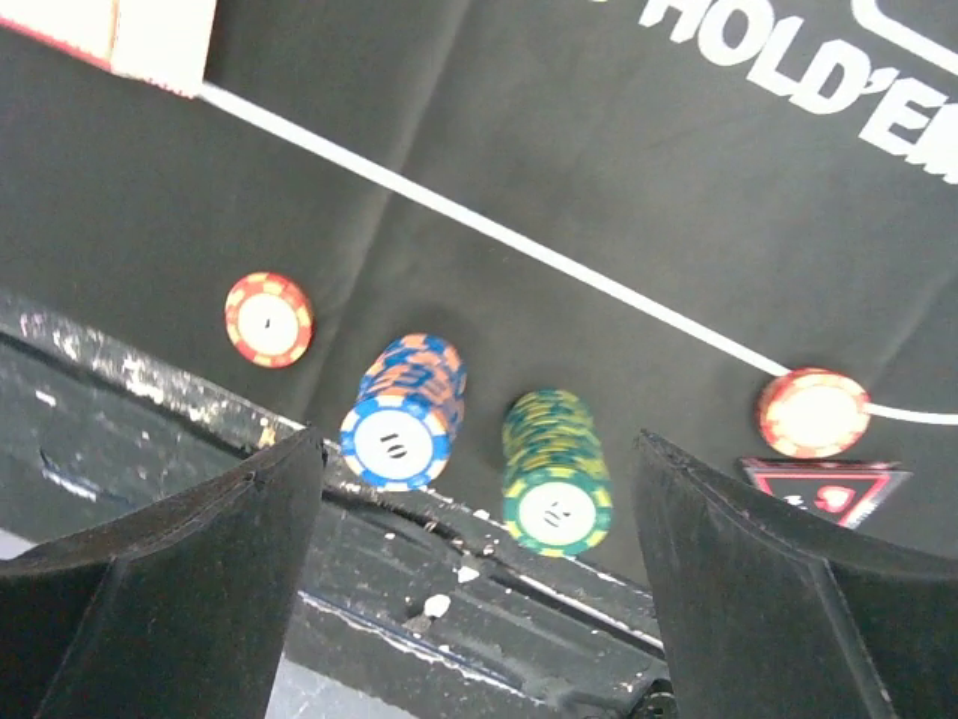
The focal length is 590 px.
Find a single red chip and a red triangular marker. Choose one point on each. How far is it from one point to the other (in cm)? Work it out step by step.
Single red chip: at (270, 319), depth ~ 26.6 cm
Red triangular marker: at (824, 489), depth ~ 26.7 cm
Offset across the image ~ 26.5 cm
Depth offset = 26.7 - 26.6 = 0.1 cm
Total distance = sqrt(offset across the image**2 + depth offset**2) = sqrt(26.5**2 + 0.1**2) = 26.5 cm
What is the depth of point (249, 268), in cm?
26.9
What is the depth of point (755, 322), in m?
0.251
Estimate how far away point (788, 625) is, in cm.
7.2
